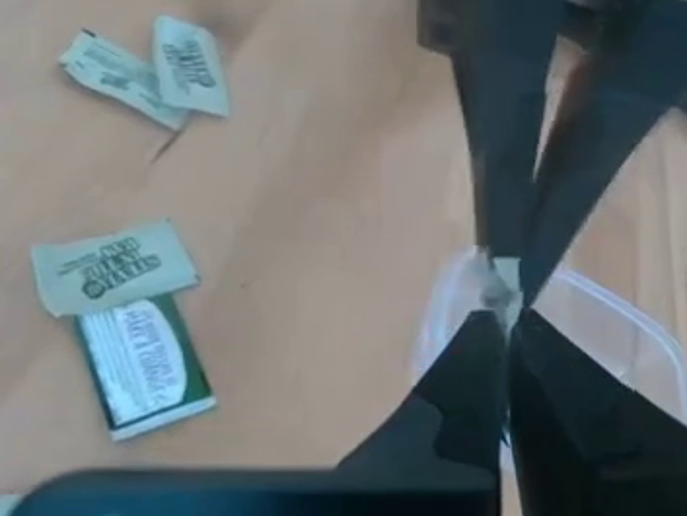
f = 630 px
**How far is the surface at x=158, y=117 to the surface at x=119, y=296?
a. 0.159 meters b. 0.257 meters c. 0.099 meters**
c. 0.099 meters

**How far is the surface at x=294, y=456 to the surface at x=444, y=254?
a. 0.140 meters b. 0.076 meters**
a. 0.140 meters

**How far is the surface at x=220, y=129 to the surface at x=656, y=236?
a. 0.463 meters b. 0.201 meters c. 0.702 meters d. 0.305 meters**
d. 0.305 meters

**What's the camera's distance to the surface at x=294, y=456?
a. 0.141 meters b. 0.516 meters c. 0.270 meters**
c. 0.270 meters

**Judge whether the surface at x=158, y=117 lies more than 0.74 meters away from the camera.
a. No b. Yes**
a. No

